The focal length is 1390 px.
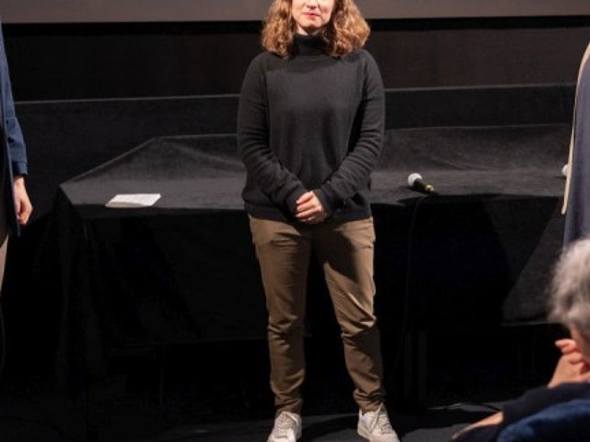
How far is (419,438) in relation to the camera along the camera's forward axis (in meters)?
4.11

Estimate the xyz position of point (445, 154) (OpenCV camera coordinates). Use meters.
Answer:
(0.52, -0.23, 4.77)

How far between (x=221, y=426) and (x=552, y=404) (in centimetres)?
230

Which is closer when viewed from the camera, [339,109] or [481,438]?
[481,438]

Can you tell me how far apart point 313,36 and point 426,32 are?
4.41 feet

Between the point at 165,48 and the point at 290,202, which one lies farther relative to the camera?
the point at 165,48

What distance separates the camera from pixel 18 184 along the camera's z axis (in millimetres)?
3775

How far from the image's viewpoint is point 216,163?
465cm

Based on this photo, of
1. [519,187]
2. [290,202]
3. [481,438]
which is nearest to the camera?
[481,438]

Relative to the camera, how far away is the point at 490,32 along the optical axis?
199 inches

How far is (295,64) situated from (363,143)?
283 millimetres

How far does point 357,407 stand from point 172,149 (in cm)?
105

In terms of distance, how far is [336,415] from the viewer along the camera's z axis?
4.35m

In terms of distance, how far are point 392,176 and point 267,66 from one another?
0.99m

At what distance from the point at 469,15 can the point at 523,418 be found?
3141mm

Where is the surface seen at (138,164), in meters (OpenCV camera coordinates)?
(-0.51, -0.19, 4.61)

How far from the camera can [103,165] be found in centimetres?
461

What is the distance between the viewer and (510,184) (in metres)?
4.43

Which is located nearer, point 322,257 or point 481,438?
point 481,438

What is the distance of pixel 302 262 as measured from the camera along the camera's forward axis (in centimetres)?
382

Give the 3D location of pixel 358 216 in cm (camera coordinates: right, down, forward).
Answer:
(17, -1, 379)

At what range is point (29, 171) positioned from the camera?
462 cm

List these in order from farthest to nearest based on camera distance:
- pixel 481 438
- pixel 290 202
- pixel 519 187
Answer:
pixel 519 187 → pixel 290 202 → pixel 481 438
